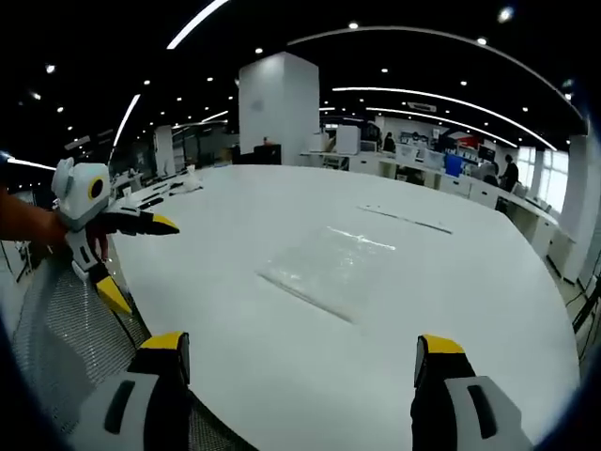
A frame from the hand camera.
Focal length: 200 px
How far is the surface at (314, 148) beyond the surface at (324, 342) as seen from the camera? I need it in centimeters.
231.8 cm
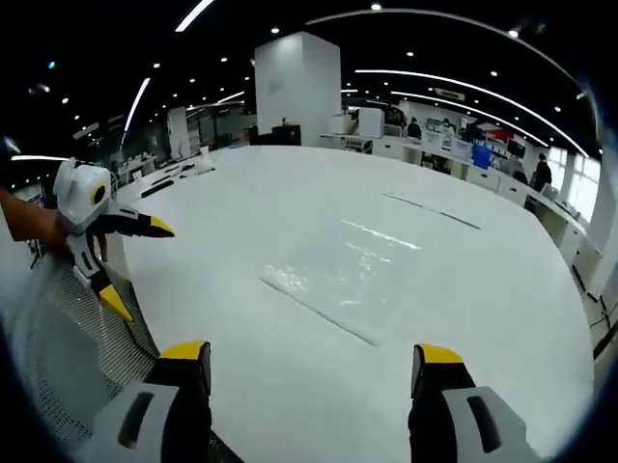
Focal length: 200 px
How far is the surface at (423, 200) beyond the surface at (325, 386) as seen from the camera? I need it in centimeters.
35.3 cm
